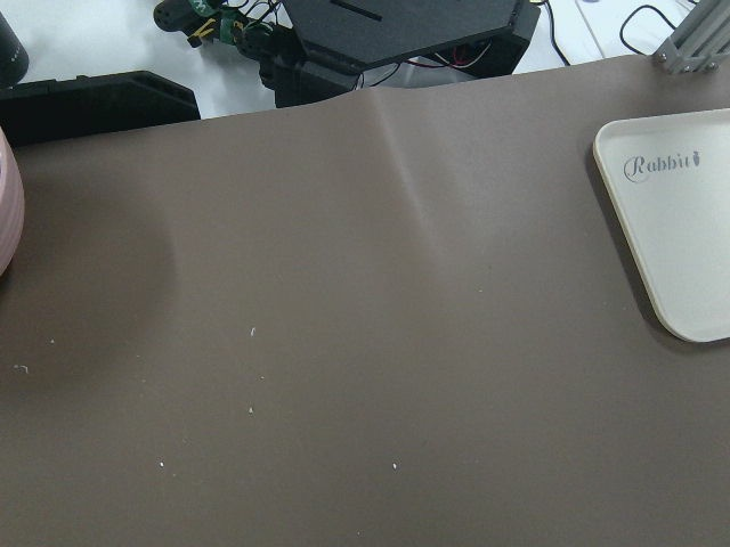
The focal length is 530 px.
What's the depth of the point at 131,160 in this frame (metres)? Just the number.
0.452
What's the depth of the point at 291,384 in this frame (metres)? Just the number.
0.402
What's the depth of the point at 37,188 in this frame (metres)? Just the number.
0.434
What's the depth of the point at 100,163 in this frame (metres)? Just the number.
0.448
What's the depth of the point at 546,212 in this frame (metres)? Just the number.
0.480
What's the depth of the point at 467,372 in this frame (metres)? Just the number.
0.421
